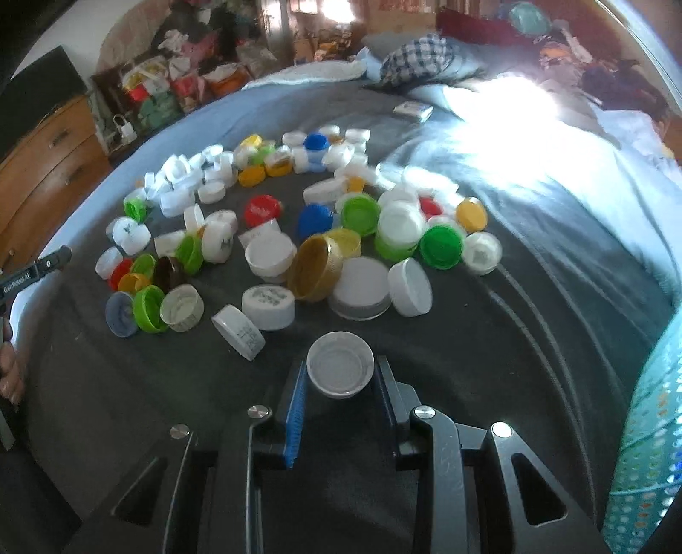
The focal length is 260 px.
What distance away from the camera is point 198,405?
11.5 cm

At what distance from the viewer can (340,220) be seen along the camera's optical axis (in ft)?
0.589

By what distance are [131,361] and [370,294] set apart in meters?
0.159

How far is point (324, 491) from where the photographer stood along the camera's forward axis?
92mm

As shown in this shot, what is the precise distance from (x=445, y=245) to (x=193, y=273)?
17.3 centimetres

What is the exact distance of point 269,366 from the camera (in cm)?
12.8

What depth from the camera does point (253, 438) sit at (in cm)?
6.5

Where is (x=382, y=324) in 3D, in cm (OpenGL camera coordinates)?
(2.6, -1.7, -14.2)

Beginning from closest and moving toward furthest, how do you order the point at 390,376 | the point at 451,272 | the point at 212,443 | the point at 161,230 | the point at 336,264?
the point at 212,443 → the point at 390,376 → the point at 336,264 → the point at 451,272 → the point at 161,230

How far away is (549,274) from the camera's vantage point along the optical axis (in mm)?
165

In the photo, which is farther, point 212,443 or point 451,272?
point 451,272

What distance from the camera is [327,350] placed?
0.115m

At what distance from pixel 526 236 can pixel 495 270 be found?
78 millimetres

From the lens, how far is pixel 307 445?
4.15 inches

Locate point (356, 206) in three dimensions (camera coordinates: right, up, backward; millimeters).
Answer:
(15, 63, -180)

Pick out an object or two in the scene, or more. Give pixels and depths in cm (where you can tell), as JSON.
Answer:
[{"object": "teal mesh basket", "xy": [652, 431]}, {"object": "white cap", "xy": [340, 370], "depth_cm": 11.0}]

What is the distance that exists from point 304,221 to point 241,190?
11.3cm

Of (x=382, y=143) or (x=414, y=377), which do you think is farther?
(x=382, y=143)
